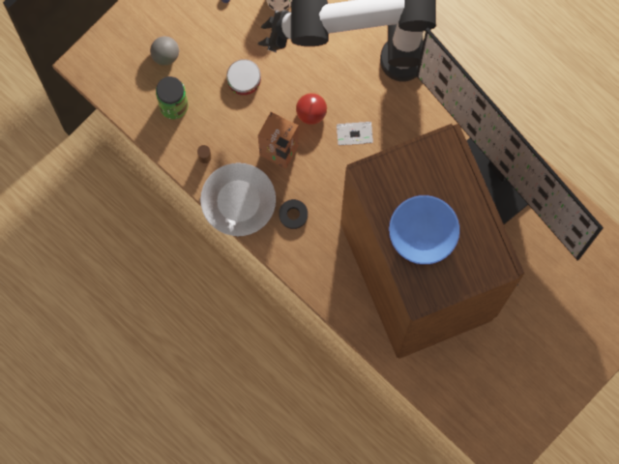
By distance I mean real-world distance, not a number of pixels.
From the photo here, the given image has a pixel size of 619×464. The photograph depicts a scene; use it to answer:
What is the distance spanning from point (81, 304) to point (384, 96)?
1.281m

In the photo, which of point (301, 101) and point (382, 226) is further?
point (301, 101)

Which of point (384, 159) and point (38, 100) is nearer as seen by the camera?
point (384, 159)

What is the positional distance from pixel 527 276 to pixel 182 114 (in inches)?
36.79

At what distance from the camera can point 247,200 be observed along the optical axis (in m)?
4.677

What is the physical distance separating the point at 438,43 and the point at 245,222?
713 millimetres

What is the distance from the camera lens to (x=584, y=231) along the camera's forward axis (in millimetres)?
4312

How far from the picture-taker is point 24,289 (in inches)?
217.93

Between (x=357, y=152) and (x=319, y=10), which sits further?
(x=357, y=152)

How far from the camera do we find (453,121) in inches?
185.98

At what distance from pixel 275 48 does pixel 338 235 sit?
0.502 metres

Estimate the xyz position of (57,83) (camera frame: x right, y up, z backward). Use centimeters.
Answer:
(-68.2, 40.2, -516.9)

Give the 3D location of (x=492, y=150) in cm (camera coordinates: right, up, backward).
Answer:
(43.2, 19.3, -450.7)

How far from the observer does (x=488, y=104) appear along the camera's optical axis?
13.987 feet

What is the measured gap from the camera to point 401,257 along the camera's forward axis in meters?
4.053

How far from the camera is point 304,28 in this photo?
4320 mm

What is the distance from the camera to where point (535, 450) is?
456.1 centimetres
